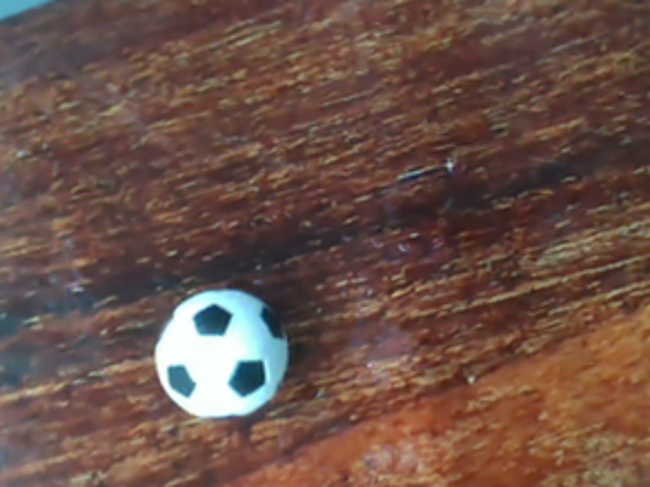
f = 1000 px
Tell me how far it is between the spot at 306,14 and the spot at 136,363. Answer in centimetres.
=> That's roughly 11.3cm.
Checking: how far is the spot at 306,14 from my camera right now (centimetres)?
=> The camera is 29.4cm from the spot at 306,14.
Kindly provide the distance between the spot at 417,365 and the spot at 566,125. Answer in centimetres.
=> Somewhere around 8.2cm.
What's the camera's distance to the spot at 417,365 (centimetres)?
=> Close to 29.4cm.
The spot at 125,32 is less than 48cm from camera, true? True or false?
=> true
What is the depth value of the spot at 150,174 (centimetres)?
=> It's roughly 29.9cm from the lens.
